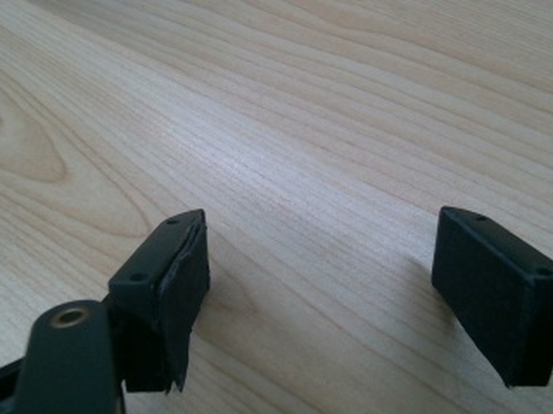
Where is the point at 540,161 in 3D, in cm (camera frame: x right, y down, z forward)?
(9.1, -1.6, 12.6)

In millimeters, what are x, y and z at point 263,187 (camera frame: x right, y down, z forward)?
(-4, -7, 124)

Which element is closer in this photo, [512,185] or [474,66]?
[512,185]

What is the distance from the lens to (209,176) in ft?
0.417

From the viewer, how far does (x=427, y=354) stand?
0.097 m

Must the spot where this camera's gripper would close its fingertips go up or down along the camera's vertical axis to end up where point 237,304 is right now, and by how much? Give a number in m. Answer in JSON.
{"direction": "down", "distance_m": 0.021}

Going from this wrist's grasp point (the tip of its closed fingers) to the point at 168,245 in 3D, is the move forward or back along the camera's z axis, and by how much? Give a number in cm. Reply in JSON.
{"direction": "back", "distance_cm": 3.7}

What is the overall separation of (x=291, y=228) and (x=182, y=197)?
0.037 meters

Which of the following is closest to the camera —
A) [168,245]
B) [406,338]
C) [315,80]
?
[168,245]

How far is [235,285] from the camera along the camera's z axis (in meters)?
0.108

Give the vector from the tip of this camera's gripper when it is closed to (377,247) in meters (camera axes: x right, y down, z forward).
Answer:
(0.017, 0.006, 0.000)

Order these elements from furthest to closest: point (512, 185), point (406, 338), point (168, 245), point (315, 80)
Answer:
point (315, 80), point (512, 185), point (406, 338), point (168, 245)

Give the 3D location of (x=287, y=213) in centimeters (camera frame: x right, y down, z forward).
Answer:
(0.4, 0.2, 11.9)

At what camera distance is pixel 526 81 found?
145 millimetres

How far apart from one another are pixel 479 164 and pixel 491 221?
0.055 m

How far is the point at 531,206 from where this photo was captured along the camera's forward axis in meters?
0.117

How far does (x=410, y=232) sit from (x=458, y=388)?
0.146 feet

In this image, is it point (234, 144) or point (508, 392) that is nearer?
point (508, 392)

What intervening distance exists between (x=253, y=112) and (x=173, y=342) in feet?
0.311

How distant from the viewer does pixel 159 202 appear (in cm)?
12.3

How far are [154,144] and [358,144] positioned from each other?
7.2 cm

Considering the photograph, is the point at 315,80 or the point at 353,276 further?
the point at 315,80

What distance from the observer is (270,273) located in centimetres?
10.9

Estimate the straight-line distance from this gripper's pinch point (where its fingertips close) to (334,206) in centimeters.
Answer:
1.2

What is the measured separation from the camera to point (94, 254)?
114 mm

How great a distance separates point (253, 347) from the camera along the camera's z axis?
0.326 ft

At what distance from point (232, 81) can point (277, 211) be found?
0.062 metres
